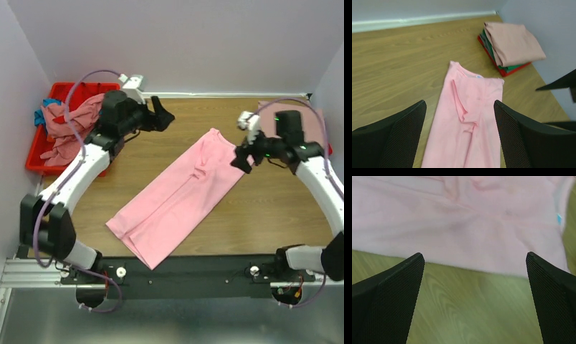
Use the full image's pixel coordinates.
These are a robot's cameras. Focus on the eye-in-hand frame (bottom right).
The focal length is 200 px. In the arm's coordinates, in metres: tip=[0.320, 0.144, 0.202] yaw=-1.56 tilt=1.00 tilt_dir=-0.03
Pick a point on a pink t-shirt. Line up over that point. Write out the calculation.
Pink t-shirt: pixel (445, 210)
Where the gripper would land: (471, 256)
Offset right in the picture ≈ -0.045 m
Offset up in the picture ≈ 0.078 m
Picture right, in the arm's axes = (cos(yaw), sin(yaw)) = (cos(-1.56), sin(-1.56)) = (0.011, -1.000)
Picture up, in the arm's axes = (-sin(yaw), cos(yaw)) = (1.000, 0.011)
Move = offset right × picture right + offset up × picture up = -0.045 × (0.011, -1.000) + 0.078 × (1.000, 0.011) = (0.078, 0.046) m
Goal = tip + move = (0.320, 0.144) + (0.078, 0.046) = (0.398, 0.190) m
Distance to move = √(0.078² + 0.046²) = 0.091 m
Lined up before the move (within 0.02 m)? 0.091 ≥ 0.02, so no
